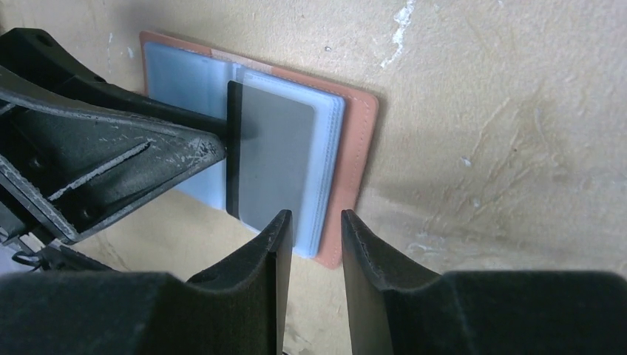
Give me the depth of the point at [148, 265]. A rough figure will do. about 13 in
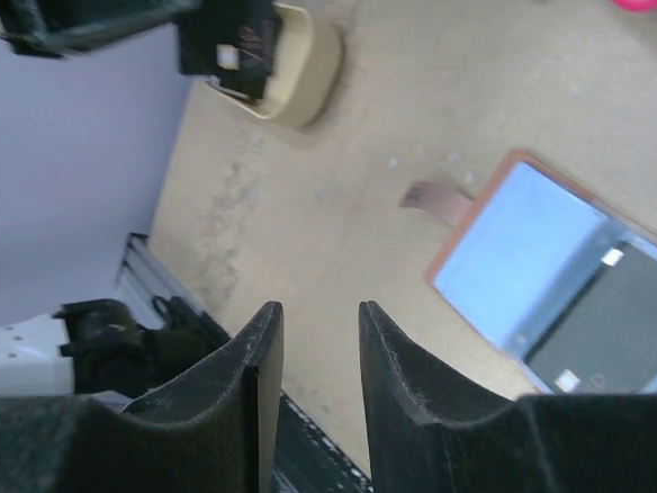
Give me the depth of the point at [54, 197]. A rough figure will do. about 26 in
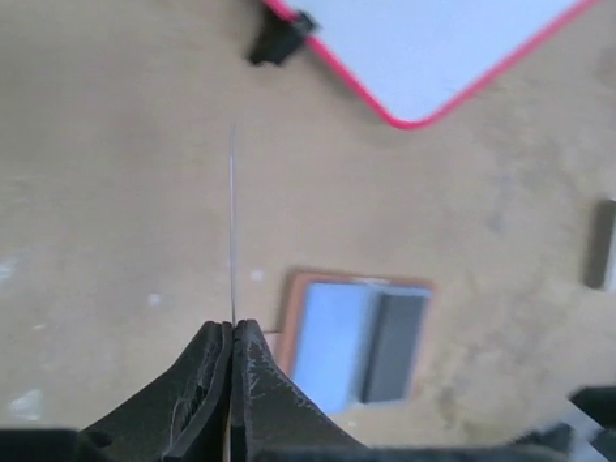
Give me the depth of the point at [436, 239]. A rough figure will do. about 19 in
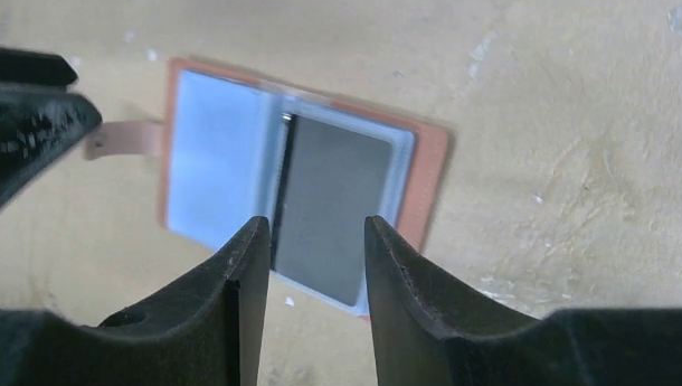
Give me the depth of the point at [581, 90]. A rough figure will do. about 7 in
